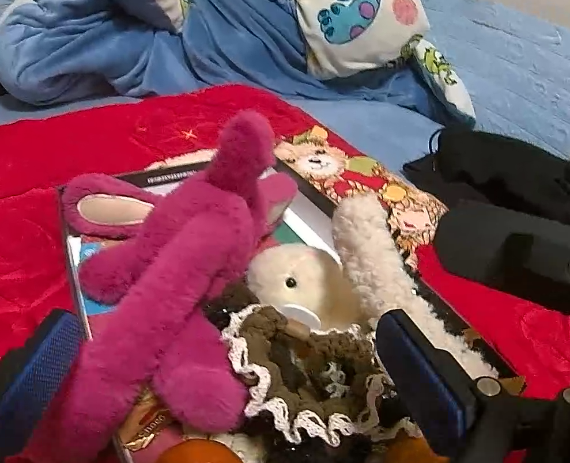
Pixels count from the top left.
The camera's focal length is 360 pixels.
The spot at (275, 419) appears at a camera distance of 11.8 cm.
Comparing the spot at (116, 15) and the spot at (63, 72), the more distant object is the spot at (116, 15).
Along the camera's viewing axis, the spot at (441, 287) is 29.1 cm out.
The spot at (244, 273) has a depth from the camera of 18.9 cm.
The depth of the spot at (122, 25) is 57.9 cm.
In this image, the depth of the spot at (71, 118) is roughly 44.0 cm.
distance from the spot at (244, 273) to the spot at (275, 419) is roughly 8.8 cm
